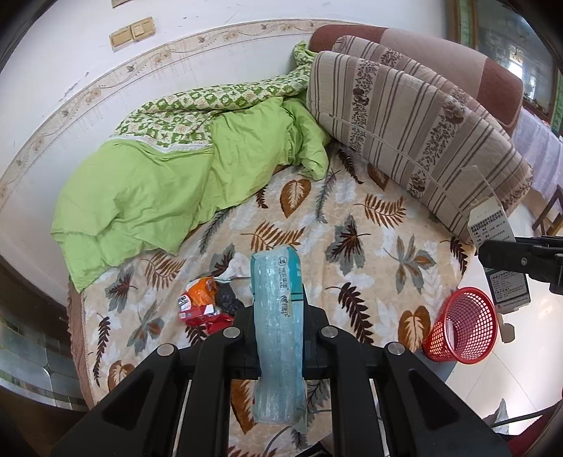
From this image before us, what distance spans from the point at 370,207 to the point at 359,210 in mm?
39

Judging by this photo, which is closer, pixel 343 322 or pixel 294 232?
pixel 343 322

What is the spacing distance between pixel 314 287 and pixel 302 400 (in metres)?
0.438

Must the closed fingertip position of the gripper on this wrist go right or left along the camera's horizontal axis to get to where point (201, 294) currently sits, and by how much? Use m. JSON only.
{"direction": "left", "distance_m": 0.174}

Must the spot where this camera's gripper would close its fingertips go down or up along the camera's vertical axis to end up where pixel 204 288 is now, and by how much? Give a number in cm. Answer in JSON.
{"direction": "down", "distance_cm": 8.5}

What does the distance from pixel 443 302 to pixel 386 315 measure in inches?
6.95

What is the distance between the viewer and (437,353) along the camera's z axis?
382 mm

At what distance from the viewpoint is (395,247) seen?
0.528 metres

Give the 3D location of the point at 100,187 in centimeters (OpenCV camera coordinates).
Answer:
(-53.5, -13.7, 46.8)

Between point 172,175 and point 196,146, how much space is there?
115 mm

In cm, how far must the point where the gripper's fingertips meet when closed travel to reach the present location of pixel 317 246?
42.5

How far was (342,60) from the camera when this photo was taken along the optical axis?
477 millimetres

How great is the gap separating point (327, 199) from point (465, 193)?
420 millimetres

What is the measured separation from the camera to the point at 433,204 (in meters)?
0.530

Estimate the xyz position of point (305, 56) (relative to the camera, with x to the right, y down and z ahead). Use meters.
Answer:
(0.115, -0.820, 0.744)

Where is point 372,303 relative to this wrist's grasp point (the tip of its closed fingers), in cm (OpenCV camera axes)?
(20.8, 12.4, 31.2)

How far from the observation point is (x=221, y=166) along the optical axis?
2.148ft

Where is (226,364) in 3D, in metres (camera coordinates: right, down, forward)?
(-0.019, 0.046, 0.065)

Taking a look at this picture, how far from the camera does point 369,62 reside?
1.417 ft

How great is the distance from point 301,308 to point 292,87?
0.854m

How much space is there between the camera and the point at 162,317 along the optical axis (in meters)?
0.473

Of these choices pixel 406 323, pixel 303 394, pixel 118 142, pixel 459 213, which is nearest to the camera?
pixel 303 394

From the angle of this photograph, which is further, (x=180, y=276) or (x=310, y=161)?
(x=310, y=161)

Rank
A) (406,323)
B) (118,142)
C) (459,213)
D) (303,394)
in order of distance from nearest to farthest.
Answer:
(303,394), (406,323), (459,213), (118,142)

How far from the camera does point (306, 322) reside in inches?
3.31

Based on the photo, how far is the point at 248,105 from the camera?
69.5 cm

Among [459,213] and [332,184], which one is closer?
[459,213]
